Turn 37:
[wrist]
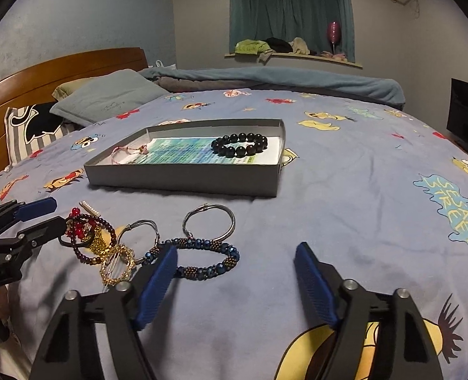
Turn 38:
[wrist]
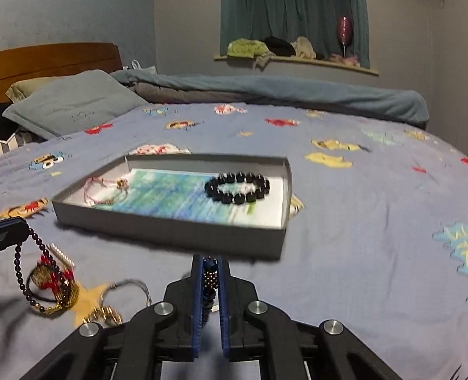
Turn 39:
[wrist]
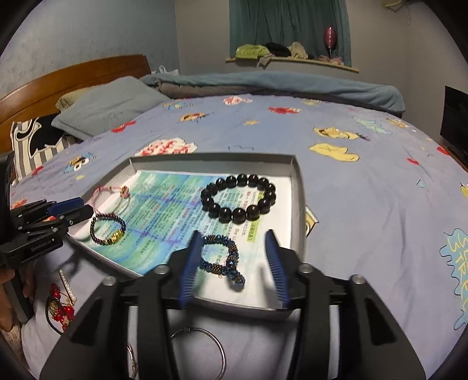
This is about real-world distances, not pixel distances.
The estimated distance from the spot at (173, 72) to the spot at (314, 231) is 212.6 centimetres.
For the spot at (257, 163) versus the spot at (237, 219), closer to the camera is the spot at (237, 219).
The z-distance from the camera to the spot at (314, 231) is 16.1 centimetres.
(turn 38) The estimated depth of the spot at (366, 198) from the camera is 30.5 centimetres.
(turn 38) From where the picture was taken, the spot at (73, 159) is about 48.4 centimetres away.
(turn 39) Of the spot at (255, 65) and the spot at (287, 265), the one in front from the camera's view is the spot at (287, 265).
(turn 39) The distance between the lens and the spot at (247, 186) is 23.1 centimetres.
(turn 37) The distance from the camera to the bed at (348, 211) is 15.9 centimetres.
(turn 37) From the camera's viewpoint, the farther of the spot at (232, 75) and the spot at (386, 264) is the spot at (232, 75).
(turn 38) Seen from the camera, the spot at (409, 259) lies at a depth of 18.7 centimetres.
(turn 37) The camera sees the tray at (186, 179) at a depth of 20.1 centimetres.
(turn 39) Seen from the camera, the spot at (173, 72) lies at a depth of 161.8 centimetres.
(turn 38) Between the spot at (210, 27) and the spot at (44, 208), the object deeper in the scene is the spot at (210, 27).
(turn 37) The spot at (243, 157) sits 27.9 centimetres from the camera.
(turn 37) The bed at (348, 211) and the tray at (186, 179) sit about 16.4 centimetres from each other.
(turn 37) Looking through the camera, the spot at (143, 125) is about 52.6 centimetres away.
